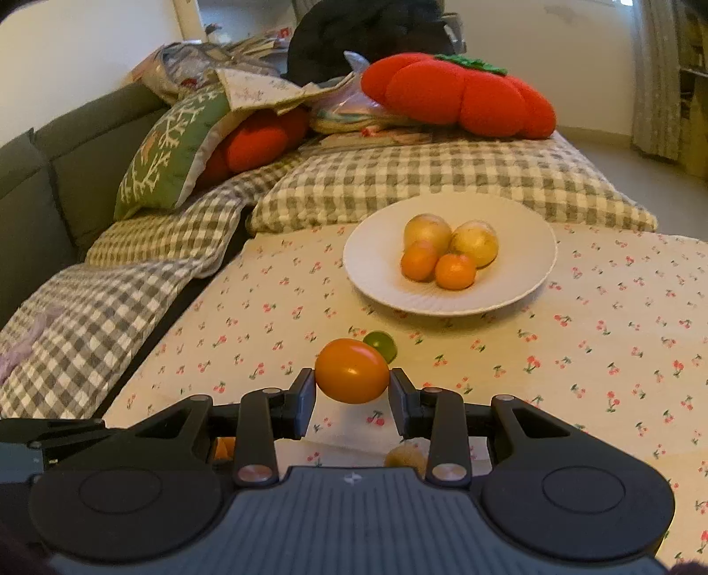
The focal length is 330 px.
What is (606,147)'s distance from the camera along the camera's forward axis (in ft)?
4.977

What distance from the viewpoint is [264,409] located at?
86 millimetres

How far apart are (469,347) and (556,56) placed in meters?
2.341

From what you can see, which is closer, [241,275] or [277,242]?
[241,275]

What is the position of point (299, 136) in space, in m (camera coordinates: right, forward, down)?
(-0.117, 0.667, -0.367)

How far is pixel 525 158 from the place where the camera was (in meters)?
0.384

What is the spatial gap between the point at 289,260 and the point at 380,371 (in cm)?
31.1

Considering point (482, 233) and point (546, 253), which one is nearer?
point (546, 253)

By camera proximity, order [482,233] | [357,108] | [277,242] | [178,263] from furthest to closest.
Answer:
1. [357,108]
2. [277,242]
3. [178,263]
4. [482,233]

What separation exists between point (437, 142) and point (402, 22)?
32.39 inches

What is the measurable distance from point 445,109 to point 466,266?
0.306 m

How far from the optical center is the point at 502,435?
73 millimetres

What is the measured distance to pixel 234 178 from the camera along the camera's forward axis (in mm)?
564

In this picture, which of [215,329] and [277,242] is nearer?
[215,329]

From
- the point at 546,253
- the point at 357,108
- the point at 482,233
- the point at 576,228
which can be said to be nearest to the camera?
the point at 546,253

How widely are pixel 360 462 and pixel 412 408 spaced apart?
0.424 feet

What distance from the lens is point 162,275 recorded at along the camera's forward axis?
394 millimetres

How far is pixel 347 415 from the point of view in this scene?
0.785 ft

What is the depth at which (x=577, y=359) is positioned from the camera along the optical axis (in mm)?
220

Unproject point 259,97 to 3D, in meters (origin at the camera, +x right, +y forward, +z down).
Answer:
(-0.183, 0.543, -0.403)

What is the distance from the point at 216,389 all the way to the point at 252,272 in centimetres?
19.0

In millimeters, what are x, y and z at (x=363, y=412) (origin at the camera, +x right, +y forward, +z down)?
(9, 239, 84)

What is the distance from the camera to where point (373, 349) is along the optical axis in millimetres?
148
